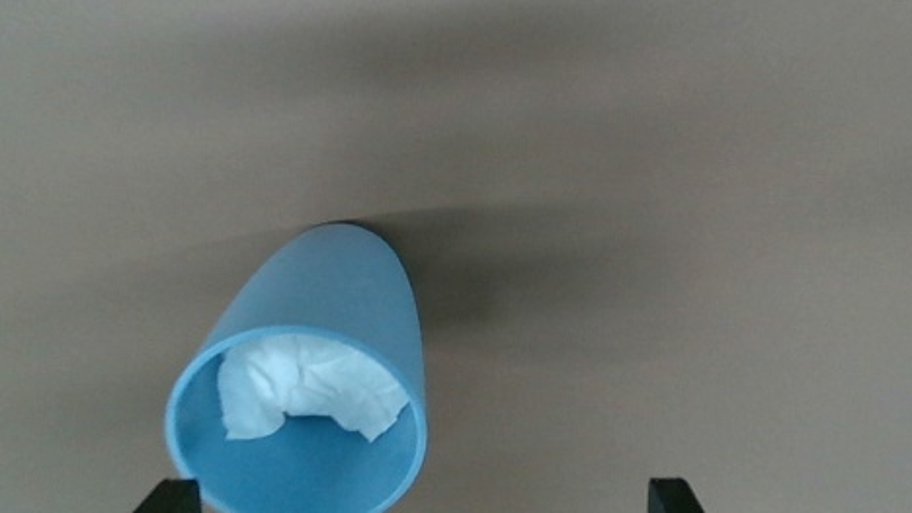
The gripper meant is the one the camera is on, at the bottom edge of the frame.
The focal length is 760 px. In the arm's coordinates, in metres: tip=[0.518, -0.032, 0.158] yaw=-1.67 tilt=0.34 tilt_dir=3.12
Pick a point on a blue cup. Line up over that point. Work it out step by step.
Blue cup: at (309, 478)
Where the gripper would land: (436, 199)
Gap right in the picture ≈ -0.046 m
Gap up in the picture ≈ -0.067 m
Picture right, in the arm's axes = (cos(yaw), sin(yaw)) = (cos(-1.67), sin(-1.67)) = (-0.099, -0.995)
Picture up, in the arm's axes = (-sin(yaw), cos(yaw)) = (0.995, -0.099)
Move = gap right × picture right + gap up × picture up = -0.046 × (-0.099, -0.995) + (-0.067) × (0.995, -0.099) = (-0.062, 0.052) m
Target = tip + move = (0.518, -0.032) + (-0.062, 0.052) = (0.456, 0.020) m
Length of the move = √((-0.062)² + 0.052²) = 0.081 m
Lined up before the move (within 0.02 m)? 0.081 ≥ 0.02, so no
